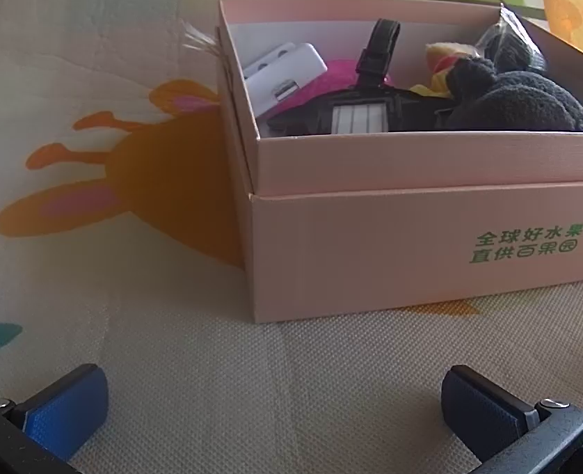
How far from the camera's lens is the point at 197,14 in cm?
36.6

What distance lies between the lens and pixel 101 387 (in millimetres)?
134

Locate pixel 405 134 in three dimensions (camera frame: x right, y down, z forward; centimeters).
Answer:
(3.3, -2.9, 14.5)

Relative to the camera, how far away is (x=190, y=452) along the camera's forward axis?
5.40 inches

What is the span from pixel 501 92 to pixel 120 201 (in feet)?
0.566

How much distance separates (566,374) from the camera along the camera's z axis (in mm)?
161

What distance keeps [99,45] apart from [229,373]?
1.019ft

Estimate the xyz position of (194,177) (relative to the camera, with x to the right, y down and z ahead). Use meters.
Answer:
(-0.048, -0.030, 0.254)

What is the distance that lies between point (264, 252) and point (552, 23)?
36.2cm

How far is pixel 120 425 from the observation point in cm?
14.2

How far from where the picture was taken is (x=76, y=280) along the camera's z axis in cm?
19.1

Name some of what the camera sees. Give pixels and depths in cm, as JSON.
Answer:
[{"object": "white plug-like adapter", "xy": [286, 76], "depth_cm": 25.0}, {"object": "black strap", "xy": [376, 49], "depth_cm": 26.2}]

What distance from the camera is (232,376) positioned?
0.160 metres

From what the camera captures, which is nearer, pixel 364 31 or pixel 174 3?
pixel 364 31

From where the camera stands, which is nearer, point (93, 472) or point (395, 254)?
point (93, 472)

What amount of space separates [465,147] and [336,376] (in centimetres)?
8.2

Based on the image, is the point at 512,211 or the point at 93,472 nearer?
the point at 93,472

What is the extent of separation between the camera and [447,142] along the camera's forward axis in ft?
0.487
